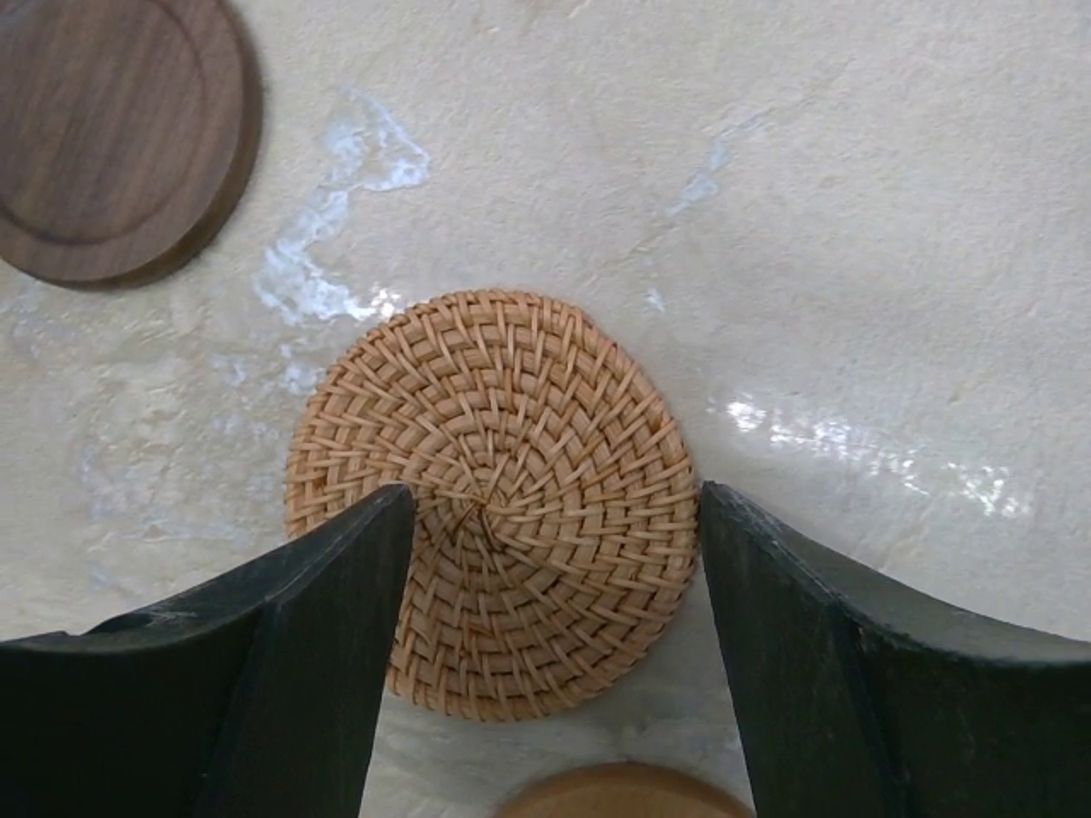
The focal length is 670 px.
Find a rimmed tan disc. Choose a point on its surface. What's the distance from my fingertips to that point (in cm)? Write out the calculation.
Where the fingertips would meet: pixel (552, 500), depth ≈ 14.9 cm
Rimmed tan disc: pixel (536, 447), depth ≈ 15.3 cm
Ahead = object depth − fingertip depth = 15.3 − 14.9 = 0.4 cm
Right of the fingertips ≈ -0.4 cm
Down from the fingertips ≈ -1.2 cm
Straight-line distance = √(ahead² + right² + down²) = √(0.4² + (-0.4)² + (-1.2)²) = 1.3 cm
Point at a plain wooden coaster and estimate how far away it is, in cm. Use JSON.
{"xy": [626, 791], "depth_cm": 14.8}
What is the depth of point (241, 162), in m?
0.165
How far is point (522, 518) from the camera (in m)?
0.153
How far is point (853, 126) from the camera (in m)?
0.148
